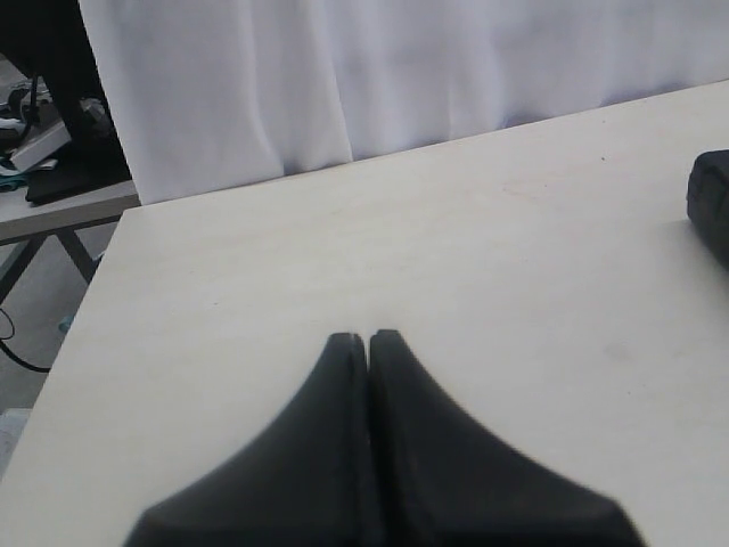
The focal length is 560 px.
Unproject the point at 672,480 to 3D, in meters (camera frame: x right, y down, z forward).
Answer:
(0.157, 0.117, 0.287)

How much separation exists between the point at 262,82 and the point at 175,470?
418 mm

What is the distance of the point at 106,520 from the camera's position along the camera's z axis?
1.046 feet

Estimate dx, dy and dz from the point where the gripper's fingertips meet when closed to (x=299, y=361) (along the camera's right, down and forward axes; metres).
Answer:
(-0.047, 0.050, 0.284)

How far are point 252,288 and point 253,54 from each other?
262 mm

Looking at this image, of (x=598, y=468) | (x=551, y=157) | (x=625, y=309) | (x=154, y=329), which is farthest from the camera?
(x=551, y=157)

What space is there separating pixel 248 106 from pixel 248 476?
599 mm

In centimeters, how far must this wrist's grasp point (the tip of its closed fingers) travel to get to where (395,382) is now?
3.0

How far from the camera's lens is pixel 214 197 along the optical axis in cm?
66.4

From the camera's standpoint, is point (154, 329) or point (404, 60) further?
point (404, 60)

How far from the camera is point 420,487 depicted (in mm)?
61

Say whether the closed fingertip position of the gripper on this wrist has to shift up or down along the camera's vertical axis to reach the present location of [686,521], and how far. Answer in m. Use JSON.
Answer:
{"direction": "down", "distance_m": 0.098}

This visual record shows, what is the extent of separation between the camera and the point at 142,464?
34.9cm

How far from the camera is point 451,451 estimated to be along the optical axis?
0.070 meters

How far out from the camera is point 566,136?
65.3 centimetres

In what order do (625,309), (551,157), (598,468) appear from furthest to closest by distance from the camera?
1. (551,157)
2. (625,309)
3. (598,468)

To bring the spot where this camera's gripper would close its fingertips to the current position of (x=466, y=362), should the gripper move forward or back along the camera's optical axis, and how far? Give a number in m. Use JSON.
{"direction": "forward", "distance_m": 0.257}

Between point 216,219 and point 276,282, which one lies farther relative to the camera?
point 216,219

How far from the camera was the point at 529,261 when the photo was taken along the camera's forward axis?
461 millimetres

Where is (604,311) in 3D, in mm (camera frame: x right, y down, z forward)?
(171, 45, 398)

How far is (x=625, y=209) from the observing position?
0.503 m

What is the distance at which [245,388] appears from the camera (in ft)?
1.281

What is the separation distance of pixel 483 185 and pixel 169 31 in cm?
35.6

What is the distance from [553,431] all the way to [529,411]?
0.018 m

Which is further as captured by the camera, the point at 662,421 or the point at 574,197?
the point at 574,197

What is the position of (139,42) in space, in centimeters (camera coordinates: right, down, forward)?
(-22.5, -20.7, 57.2)

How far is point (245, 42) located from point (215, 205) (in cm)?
18.1
